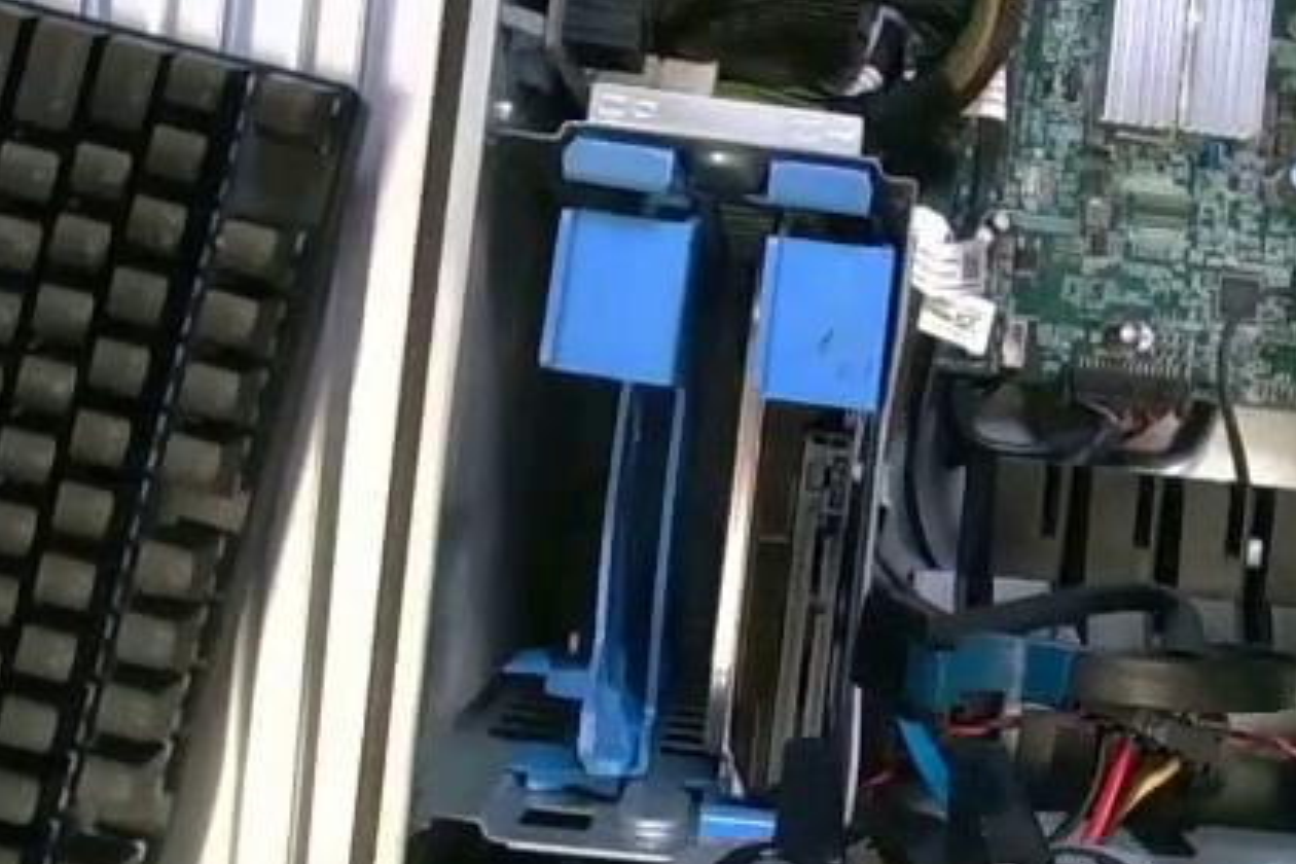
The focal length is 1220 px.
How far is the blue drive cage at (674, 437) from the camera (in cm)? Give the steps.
Real span ≈ 12.1 cm
Opposite edges: (621, 856), (712, 143)
Span in pixels = √((712 − 621)² + (856 − 143)²) = 719 px
Depth = focal length × real span ÷ span in pixels = 1220 × 12.1 ÷ 719 = 20.5 cm
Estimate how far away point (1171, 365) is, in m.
0.34
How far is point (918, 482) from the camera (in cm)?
33.7
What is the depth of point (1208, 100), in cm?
33.1
